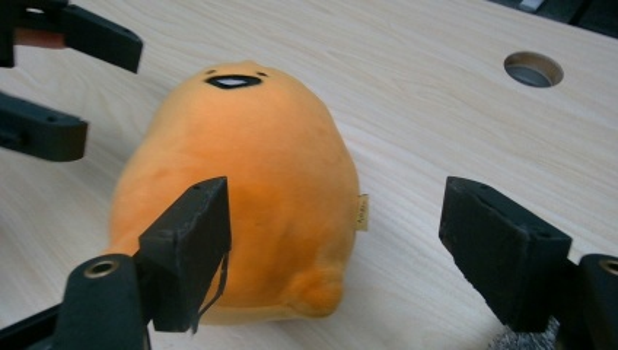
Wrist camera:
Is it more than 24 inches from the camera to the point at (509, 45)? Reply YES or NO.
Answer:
NO
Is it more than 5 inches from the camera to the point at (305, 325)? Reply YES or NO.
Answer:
YES
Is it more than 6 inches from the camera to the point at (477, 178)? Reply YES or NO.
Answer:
YES
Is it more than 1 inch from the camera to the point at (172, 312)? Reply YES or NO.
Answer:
YES
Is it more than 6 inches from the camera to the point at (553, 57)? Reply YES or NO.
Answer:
YES
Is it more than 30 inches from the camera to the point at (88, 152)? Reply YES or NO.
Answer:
NO
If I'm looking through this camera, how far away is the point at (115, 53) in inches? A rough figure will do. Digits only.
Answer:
8
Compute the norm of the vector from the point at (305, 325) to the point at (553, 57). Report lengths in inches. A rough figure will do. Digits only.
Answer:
13
